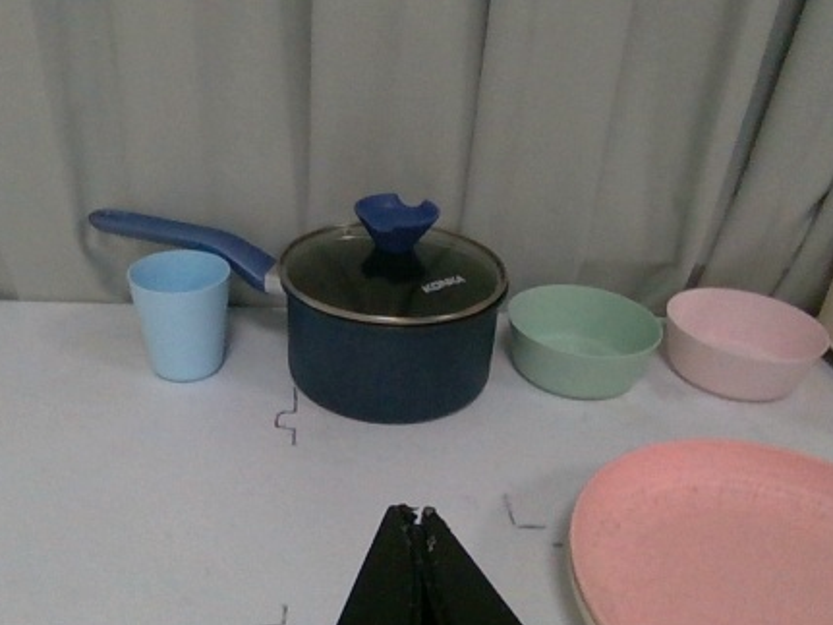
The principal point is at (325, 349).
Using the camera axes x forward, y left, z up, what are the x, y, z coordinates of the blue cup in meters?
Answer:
(0.562, 0.095, 0.028)
